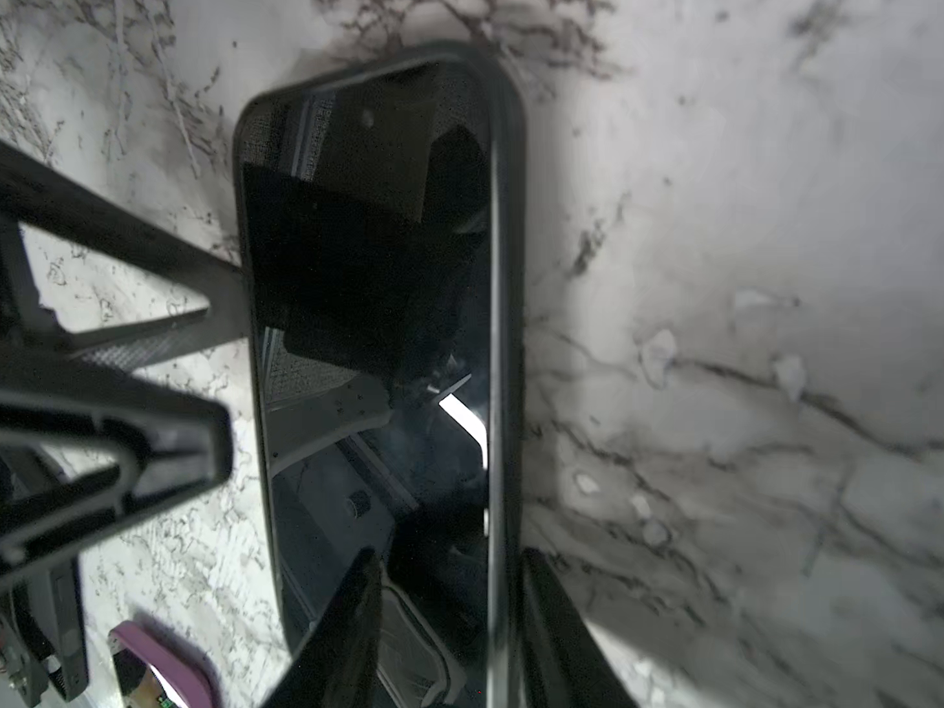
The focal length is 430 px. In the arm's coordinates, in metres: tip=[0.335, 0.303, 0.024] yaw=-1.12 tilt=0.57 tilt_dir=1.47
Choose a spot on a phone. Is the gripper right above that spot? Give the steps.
Phone: pixel (378, 155)
Spot straight below the gripper: (444, 576)
Error right in the image ≈ -0.014 m
Error up in the image ≈ 0.082 m
Image right, in the arm's axes = (cos(yaw), sin(yaw)) = (cos(-1.12), sin(-1.12)) = (0.436, -0.900)
Image up, in the arm's axes = (-sin(yaw), cos(yaw)) = (0.900, 0.436)
Move = error right × image right + error up × image up = -0.014 × (0.436, -0.900) + 0.082 × (0.900, 0.436) = (0.068, 0.048) m
New position = tip + move = (0.335, 0.303) + (0.068, 0.048) = (0.403, 0.351) m
Length of the move = √(0.068² + 0.048²) = 0.083 m
Lined up (within 0.02 m)? 0.083 ≥ 0.02, so no
